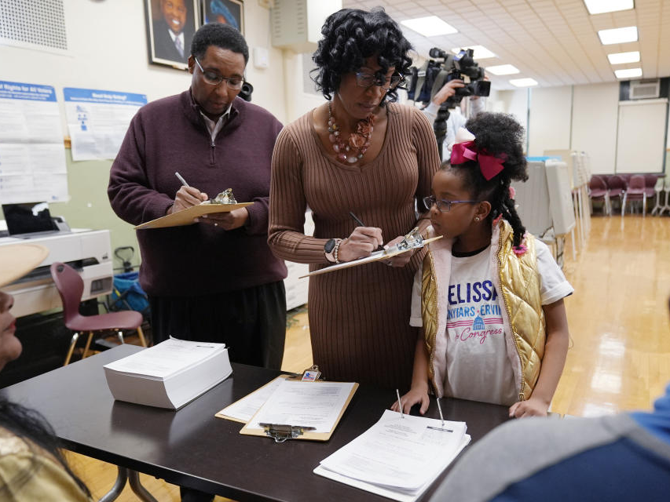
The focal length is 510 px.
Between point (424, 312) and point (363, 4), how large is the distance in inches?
236

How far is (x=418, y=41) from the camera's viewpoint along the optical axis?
26.9ft

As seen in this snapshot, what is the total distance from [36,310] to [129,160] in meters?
1.67

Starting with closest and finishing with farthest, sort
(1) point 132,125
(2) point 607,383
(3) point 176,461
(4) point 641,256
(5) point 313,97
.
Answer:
(3) point 176,461 < (1) point 132,125 < (2) point 607,383 < (5) point 313,97 < (4) point 641,256

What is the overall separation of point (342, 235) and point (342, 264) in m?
0.33

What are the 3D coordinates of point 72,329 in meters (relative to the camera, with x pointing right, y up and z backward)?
(-1.47, -0.44, -2.91)

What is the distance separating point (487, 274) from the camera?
51.7 inches

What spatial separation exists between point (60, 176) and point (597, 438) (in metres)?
3.65

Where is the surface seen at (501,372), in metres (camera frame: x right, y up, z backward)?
(0.42, -0.31, -1.29)

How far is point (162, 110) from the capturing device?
175cm

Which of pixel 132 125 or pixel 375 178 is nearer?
pixel 375 178

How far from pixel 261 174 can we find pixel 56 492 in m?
1.26

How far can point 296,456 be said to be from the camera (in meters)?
1.00

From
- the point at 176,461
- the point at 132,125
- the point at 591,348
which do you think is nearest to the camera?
the point at 176,461

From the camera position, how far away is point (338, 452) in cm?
99

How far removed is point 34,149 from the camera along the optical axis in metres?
3.24

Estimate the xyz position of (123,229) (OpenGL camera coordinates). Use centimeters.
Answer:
(-155, 16, -379)

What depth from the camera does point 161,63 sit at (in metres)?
3.87

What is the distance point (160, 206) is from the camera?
162 cm

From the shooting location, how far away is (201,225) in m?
1.73

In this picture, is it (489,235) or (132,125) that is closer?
(489,235)

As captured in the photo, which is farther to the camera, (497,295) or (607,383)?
(607,383)

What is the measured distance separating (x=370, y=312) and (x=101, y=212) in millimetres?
2832
